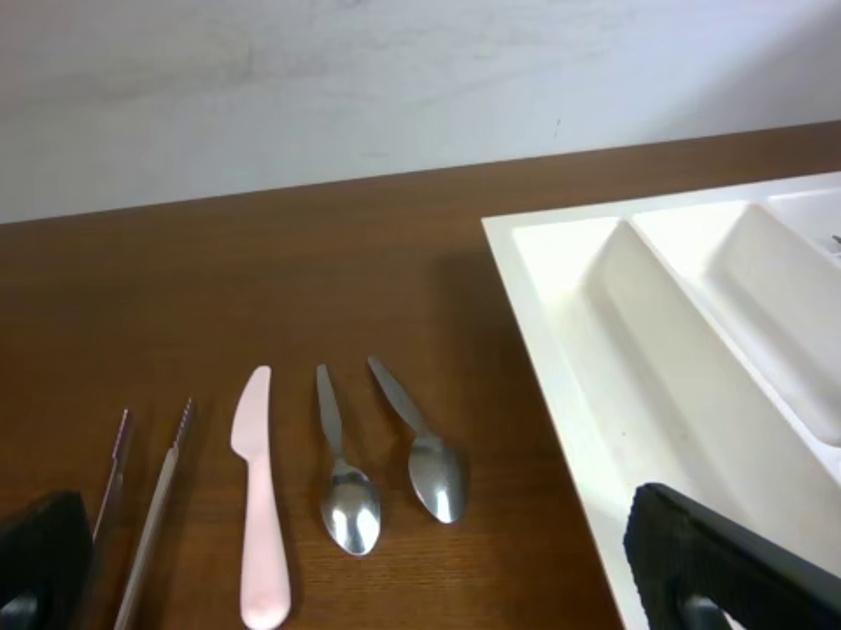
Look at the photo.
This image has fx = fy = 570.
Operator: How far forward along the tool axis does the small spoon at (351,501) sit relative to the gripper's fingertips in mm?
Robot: Approximately 133 mm
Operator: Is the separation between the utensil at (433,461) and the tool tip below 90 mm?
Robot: Nope
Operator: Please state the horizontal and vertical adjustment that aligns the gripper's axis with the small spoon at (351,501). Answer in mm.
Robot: Left: 5 mm; down: 125 mm
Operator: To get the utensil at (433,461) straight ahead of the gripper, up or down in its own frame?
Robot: Down
